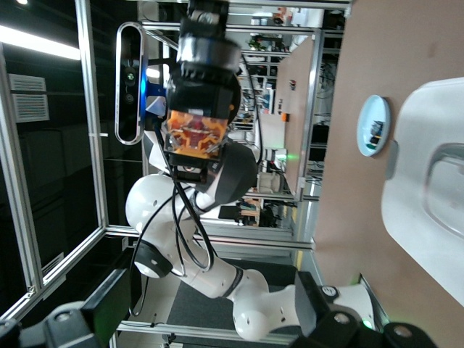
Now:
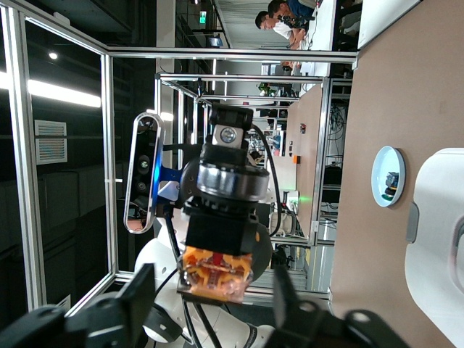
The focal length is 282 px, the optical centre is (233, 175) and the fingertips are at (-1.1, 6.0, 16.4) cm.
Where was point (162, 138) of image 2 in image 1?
[146, 53]
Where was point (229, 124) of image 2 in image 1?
[206, 10]
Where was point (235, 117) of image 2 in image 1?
[212, 7]
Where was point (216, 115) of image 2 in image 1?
[194, 6]
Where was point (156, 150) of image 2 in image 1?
[141, 60]
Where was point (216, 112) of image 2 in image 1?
[194, 3]
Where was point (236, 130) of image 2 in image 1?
[213, 14]
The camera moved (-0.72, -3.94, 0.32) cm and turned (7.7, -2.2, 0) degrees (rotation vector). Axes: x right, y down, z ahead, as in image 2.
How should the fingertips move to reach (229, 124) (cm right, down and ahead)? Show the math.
Match in image 1: (206, 10)
Lens distortion: small
Without the rotation = (206, 10) rotated by (-7.7, 2.2, 0) degrees = (218, 58)
Parallax in y = 58 − 124 = -66 px
Pixels from centre = 58 − 175 = -117 px
Depth = (focal length × move down − pixels from centre × move ahead) ÷ parallax = (282 × (-3.94) − (-117) × 0.32) ÷ (-66) = (-1111.08 − (-37.44)) ÷ (-66) = -1073.64 ÷ (-66) = 16.3 cm
Right of the camera = (x − centre x) × depth ÷ focal length = (229 − 233) × 16.3 ÷ 282 = -0.2 cm
Down from the camera = (y − centre y) × depth ÷ focal length = (124 − 175) × 16.3 ÷ 282 = -2.9 cm
Offset = (right, down, depth) − fingertips = (-0.2, -2.9, 16.3) − (-1.1, 6.0, 16.4) = (0.9, -8.9, -0.1) cm
Between the fingers? no
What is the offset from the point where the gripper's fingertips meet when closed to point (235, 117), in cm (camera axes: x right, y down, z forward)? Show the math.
Match in image 1: (212, 7)
Lens distortion: small
Without the rotation = (212, 7) rotated by (-7.7, 2.2, 0) degrees = (224, 55)
Parallax in y = 55 − 117 = -62 px
Pixels from centre = 55 − 175 = -120 px
Depth = (focal length × move down − pixels from centre × move ahead) ÷ parallax = (282 × (-3.94) − (-120) × 0.32) ÷ (-62) = (-1111.08 − (-38.4)) ÷ (-62) = -1072.68 ÷ (-62) = 17.3 cm
Right of the camera = (x − centre x) × depth ÷ focal length = (235 − 233) × 17.3 ÷ 282 = 0.1 cm
Down from the camera = (y − centre y) × depth ÷ focal length = (117 − 175) × 17.3 ÷ 282 = -3.6 cm
Offset = (right, down, depth) − fingertips = (0.1, -3.6, 17.3) − (-1.1, 6.0, 16.4) = (1.2, -9.6, 0.9) cm
Between the fingers? no
